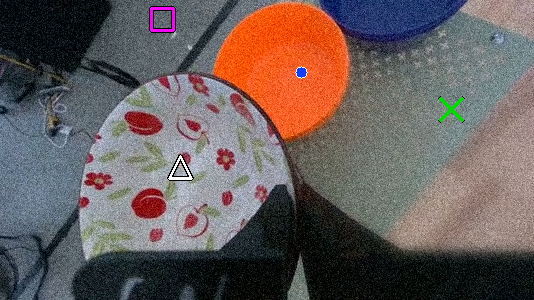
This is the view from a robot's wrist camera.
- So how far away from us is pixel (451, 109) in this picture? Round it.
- around 22 cm
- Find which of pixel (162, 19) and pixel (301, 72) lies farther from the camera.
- pixel (162, 19)
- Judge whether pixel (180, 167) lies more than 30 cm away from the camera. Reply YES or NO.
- NO
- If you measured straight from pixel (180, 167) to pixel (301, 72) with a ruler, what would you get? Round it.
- around 16 cm
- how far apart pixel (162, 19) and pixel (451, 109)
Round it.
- around 191 cm
